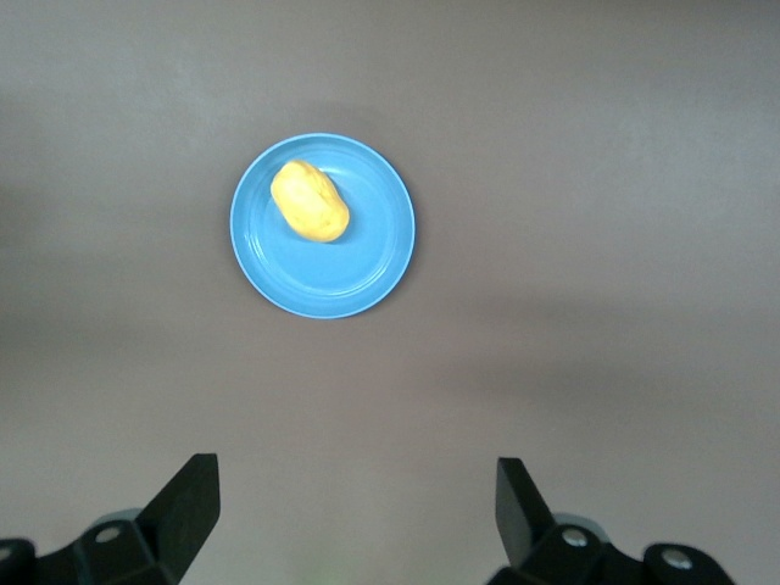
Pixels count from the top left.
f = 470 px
Would the yellow potato at pixel column 305, row 194 go between two walls 120 millimeters apart?
Answer: Yes.
Would the light-blue plate at pixel column 336, row 279 go between two walls 100 millimeters apart?
Answer: No.
Sanity check: how long is the yellow potato at pixel column 305, row 194 really? (in millimetres)
Answer: 90
